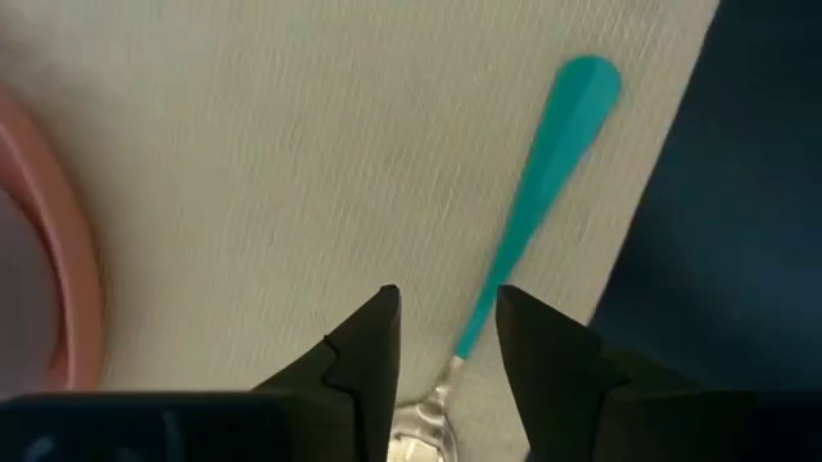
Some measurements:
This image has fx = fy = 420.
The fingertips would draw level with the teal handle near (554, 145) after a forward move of 0.046 m.
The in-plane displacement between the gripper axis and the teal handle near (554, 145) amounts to 0.037 m right and 0.036 m up.
